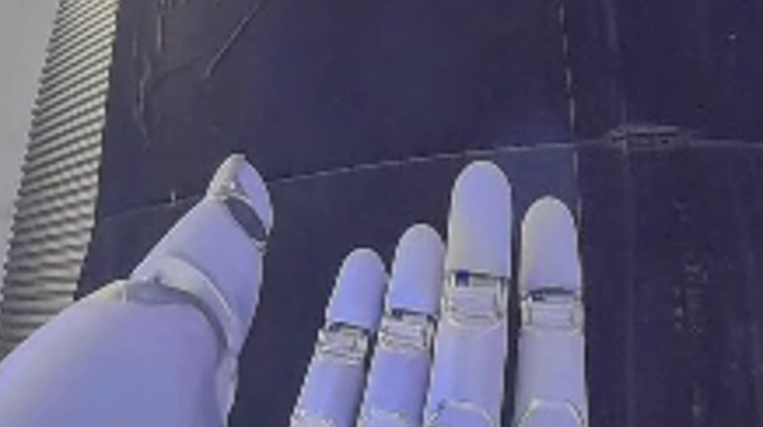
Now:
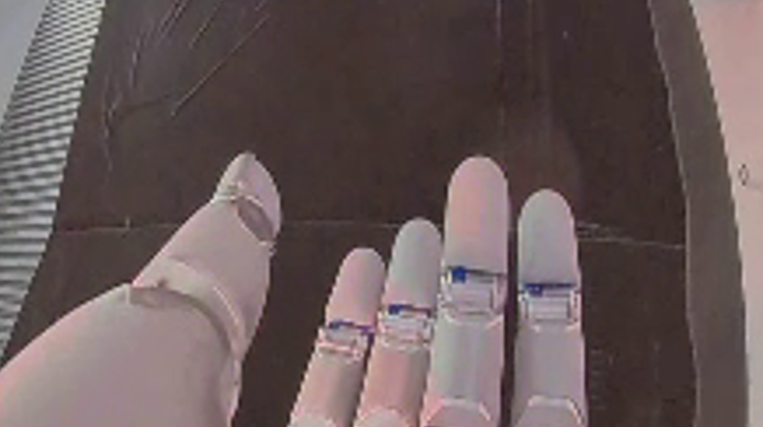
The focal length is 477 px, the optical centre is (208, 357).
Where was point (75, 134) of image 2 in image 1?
[107, 116]
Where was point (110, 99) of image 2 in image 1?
[140, 72]
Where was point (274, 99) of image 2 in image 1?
[314, 41]
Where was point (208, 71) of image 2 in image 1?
[239, 24]
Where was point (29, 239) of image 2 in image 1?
[74, 231]
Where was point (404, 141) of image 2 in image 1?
[461, 64]
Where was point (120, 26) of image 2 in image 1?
out of view
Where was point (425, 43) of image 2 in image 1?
out of view
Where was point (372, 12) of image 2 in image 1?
out of view
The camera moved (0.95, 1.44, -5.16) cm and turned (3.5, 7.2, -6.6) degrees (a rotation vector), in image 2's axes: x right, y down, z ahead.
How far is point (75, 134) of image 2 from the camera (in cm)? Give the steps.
Same point in image 1: (107, 116)
Lens distortion: too large to triangulate
Depth ≈ 120.6 cm
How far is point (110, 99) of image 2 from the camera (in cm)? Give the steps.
Same point in image 1: (140, 72)
Lens distortion: too large to triangulate
Depth ≈ 115.7 cm
